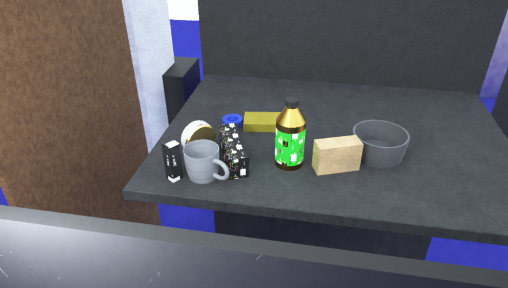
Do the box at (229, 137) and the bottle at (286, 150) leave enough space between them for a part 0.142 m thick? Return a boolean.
False

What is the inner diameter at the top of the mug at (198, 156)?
~0.078 m.

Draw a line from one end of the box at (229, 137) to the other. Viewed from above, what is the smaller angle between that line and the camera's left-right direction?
~78°.

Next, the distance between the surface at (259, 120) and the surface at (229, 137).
~0.164 m.

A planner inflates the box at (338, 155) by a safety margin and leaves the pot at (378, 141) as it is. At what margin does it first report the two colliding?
~0.006 m.

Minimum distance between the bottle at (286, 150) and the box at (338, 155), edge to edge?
~0.022 m.

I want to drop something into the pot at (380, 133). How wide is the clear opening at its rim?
~0.125 m.

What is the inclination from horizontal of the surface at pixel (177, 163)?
~90°.

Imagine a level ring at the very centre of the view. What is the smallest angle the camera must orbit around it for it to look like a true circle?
~57°.

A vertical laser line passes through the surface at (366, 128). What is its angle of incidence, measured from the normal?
~85°.

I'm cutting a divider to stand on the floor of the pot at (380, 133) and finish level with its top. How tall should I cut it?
~0.056 m.

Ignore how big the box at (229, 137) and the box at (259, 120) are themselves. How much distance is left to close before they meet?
~0.051 m.

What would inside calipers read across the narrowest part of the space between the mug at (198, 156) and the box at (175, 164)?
~0.006 m.

